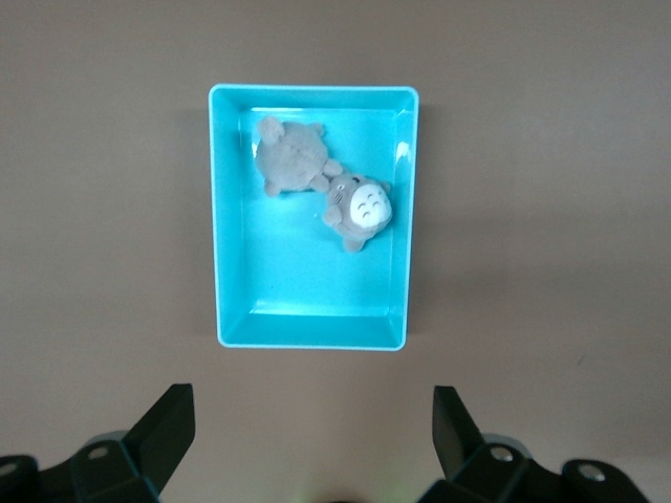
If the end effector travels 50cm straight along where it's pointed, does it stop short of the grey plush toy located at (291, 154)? No.
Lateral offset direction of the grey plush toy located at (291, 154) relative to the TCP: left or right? Left.
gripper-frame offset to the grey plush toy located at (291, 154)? 4.9cm to the left, 15.9cm up and 36.4cm forward.
